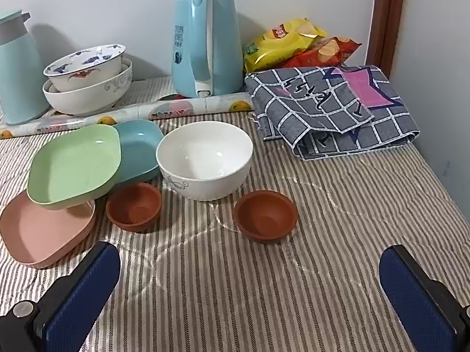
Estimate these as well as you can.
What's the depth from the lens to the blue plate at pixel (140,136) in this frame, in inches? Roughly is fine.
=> Its depth is about 19 in.
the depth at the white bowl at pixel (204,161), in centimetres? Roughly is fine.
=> Its depth is about 42 cm.
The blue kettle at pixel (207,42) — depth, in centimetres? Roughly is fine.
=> The blue kettle at pixel (207,42) sits about 46 cm away.
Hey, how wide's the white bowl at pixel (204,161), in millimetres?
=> 118 mm wide.
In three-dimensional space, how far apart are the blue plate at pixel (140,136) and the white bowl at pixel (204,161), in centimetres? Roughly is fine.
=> roughly 13 cm
